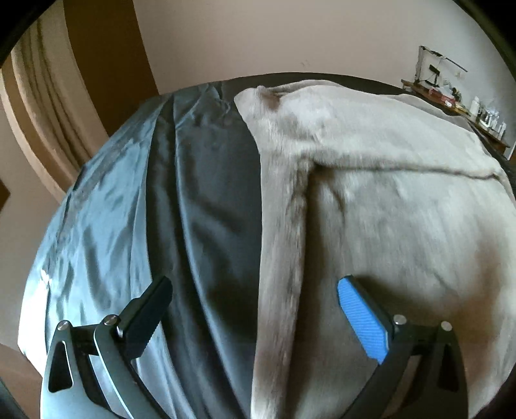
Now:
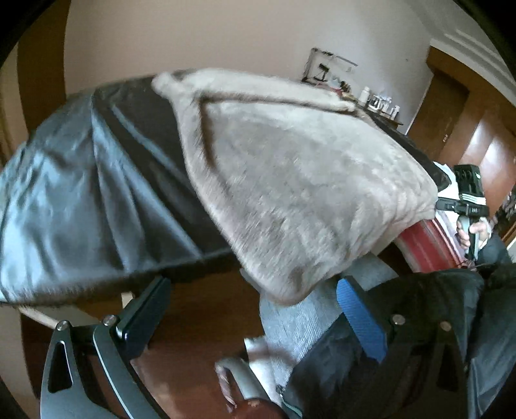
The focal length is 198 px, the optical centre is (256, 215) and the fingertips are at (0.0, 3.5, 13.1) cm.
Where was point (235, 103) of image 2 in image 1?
[368, 180]
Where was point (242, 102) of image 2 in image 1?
[378, 175]
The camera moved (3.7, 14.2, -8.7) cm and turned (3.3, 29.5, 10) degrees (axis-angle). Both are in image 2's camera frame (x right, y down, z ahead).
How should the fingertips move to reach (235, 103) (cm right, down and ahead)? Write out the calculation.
In image 1: (368, 180)
Lens distortion: too large to triangulate
Depth by eye ≈ 27.0 cm
Right of the camera ≈ -3.3 cm
Down from the camera ≈ -17.2 cm
Offset = (right, down, depth) − fingertips = (-3.3, -17.2, 27.0) − (0.0, 3.5, 13.1) = (-3.3, -20.7, 13.9) cm
Would the fingertips close on that exact spot? no
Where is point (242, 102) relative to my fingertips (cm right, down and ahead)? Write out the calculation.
In image 1: (378, 175)
Lens distortion: too large to triangulate
Depth by eye ≈ 28.2 cm
Right of the camera ≈ -2.3 cm
Down from the camera ≈ -18.2 cm
Offset = (right, down, depth) − fingertips = (-2.3, -18.2, 28.2) − (0.0, 3.5, 13.1) = (-2.3, -21.7, 15.1) cm
Would the fingertips close on that exact spot? no
